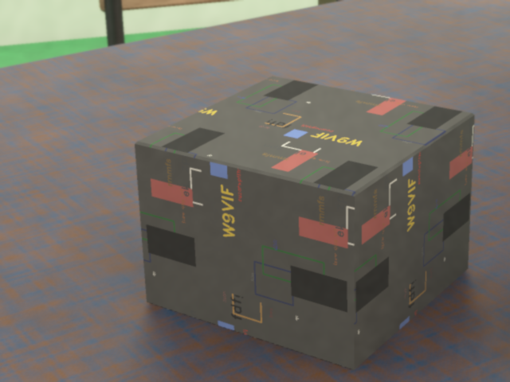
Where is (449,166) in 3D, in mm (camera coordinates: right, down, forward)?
(66, -8, 409)

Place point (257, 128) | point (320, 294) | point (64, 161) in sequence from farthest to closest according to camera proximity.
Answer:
1. point (64, 161)
2. point (257, 128)
3. point (320, 294)

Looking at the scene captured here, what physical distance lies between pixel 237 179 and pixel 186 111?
0.767ft

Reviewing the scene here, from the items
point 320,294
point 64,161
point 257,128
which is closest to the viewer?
point 320,294

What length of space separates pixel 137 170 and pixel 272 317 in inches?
2.65

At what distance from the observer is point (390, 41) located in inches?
28.02

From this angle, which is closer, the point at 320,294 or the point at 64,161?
the point at 320,294

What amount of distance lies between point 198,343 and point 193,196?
0.05 meters

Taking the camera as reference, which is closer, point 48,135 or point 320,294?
point 320,294

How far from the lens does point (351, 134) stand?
1.315 feet

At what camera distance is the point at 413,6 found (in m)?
0.78

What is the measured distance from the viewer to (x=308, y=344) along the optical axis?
15.27 inches

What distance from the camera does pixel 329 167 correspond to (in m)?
0.38

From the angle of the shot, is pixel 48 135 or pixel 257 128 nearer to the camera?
pixel 257 128

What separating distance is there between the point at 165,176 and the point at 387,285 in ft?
0.27

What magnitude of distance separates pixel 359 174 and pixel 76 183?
0.637 feet

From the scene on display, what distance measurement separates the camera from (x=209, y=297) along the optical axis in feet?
1.33

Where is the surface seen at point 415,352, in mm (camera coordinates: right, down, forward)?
(52, 52, 391)

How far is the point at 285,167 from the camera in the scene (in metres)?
0.38

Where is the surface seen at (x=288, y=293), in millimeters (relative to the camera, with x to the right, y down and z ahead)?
(11, 33, 385)

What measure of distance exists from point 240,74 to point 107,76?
74mm

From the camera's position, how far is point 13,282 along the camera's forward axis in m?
0.45

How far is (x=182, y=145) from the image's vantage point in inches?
15.63
